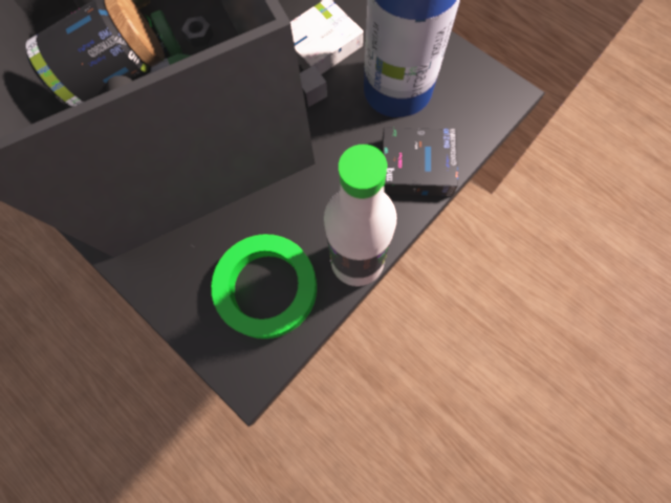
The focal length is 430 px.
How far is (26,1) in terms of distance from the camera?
0.569 m

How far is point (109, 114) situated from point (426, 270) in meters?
1.163

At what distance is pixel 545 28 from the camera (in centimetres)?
84.6

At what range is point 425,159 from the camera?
49.2cm

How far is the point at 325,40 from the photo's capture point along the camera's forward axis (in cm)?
54.5

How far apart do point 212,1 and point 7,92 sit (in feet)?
0.985

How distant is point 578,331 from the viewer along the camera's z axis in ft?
4.282

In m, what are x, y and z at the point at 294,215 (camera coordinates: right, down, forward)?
(-0.049, -0.043, 0.510)

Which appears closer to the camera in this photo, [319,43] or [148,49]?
[148,49]

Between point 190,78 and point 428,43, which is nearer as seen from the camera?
point 190,78

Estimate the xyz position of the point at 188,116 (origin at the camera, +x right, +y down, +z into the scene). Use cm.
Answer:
(-12.0, -11.0, 35.3)

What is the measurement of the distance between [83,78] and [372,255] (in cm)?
31.6

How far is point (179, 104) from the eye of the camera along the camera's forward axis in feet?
1.103

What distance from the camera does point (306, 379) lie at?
4.246ft

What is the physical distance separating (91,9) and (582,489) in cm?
148.7

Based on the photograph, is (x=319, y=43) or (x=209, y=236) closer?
(x=209, y=236)

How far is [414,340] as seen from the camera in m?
1.315

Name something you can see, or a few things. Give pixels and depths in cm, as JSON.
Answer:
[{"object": "box", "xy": [324, 37], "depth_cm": 54.7}, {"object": "cube", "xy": [312, 86], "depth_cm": 52.5}, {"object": "jar", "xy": [93, 50], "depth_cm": 39.2}, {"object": "bottle", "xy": [360, 217], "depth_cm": 31.4}]
